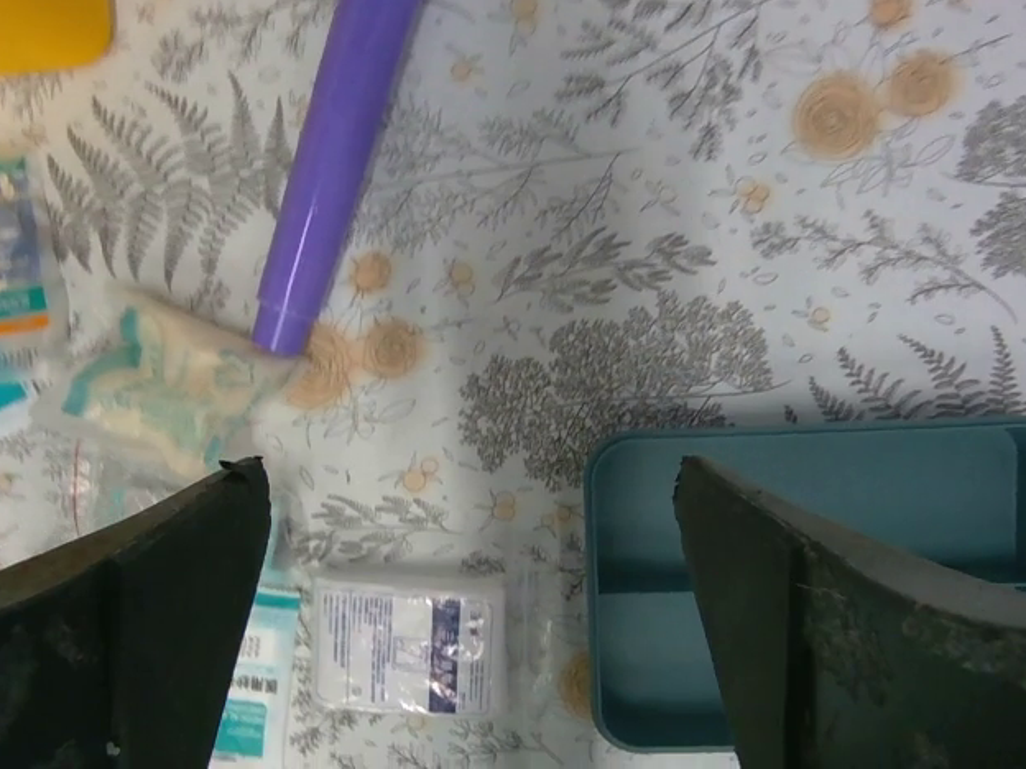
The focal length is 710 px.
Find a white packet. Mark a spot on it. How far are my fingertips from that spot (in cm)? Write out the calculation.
Where the fingertips would meet: pixel (471, 470), depth ~ 14.9 cm
White packet: pixel (408, 625), depth ~ 34.6 cm
Forward = object depth - fingertip depth = 34.6 - 14.9 = 19.7 cm
Right of the fingertips ~ -3.2 cm
Down from the fingertips ~ 10.0 cm
Straight-line distance = sqrt(forward**2 + right**2 + down**2) = sqrt(19.7**2 + (-3.2)**2 + 10.0**2) = 22.3 cm
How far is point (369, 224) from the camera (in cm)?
35.3
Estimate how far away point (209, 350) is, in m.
0.353
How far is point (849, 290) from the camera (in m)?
0.342
